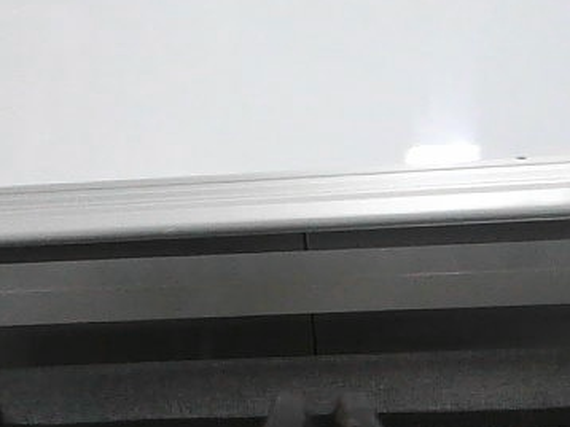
Which of the surface at x=424, y=42 or the surface at x=279, y=270 is the shorter distance from the camera?
Answer: surface at x=424, y=42
how far away is the surface at x=10, y=66 from the camera in this shot
Measure in inches. Leave out the unit.
Answer: 10.9
Work out how far the surface at x=518, y=34 is from the camera's viewpoint. Measure in inches. Leave out the unit.
Answer: 10.2
Which has more distance from the camera: the surface at x=74, y=137 or the surface at x=422, y=387?
Answer: surface at x=422, y=387
depth from camera for the surface at x=441, y=32
Measure in inches. Leave out the unit.
Answer: 10.3
